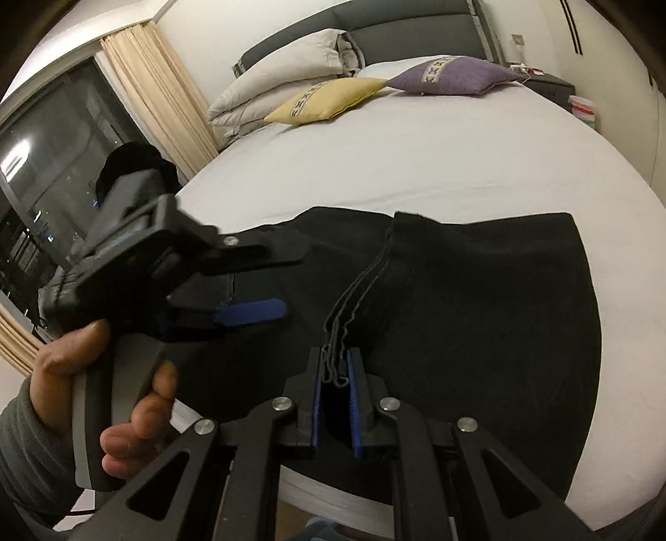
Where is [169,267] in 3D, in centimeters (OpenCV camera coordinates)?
(-8.0, -1.0, 10.9)

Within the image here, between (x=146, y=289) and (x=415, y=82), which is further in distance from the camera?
(x=415, y=82)

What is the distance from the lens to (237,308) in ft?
0.613

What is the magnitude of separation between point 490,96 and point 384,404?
0.958 meters

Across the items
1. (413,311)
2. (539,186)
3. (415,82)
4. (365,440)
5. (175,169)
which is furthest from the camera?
(175,169)

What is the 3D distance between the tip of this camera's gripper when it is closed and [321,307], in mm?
77

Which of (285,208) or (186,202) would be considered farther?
(186,202)

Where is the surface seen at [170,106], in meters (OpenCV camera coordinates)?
(-1.590, -1.792, 1.678)

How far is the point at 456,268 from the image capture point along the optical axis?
0.579 ft

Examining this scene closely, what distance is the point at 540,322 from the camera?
0.433 feet

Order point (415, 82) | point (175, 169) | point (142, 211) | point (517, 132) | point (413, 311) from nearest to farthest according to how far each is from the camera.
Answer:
point (142, 211) < point (413, 311) < point (517, 132) < point (415, 82) < point (175, 169)

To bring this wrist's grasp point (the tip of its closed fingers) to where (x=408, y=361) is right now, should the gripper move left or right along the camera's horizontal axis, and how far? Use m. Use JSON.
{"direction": "right", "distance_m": 0.049}

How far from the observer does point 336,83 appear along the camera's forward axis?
2.670ft

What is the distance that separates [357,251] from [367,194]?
17.1 centimetres

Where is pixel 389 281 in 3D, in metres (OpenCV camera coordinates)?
(0.044, -0.004, 0.187)

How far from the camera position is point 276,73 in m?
1.105

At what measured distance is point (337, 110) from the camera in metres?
0.755

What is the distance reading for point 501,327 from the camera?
0.144m

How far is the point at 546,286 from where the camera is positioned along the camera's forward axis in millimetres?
142

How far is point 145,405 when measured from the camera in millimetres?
91

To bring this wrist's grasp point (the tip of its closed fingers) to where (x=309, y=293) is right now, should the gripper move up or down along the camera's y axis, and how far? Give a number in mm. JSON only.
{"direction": "up", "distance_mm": 31}

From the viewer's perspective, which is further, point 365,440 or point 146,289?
point 146,289

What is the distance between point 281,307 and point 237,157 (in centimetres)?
111.9

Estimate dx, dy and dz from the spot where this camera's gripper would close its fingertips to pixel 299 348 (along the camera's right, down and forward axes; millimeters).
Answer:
(-25, 11, 61)

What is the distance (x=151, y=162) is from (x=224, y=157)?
30.16 inches

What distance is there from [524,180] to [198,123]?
2908mm

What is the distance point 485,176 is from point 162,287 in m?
0.385
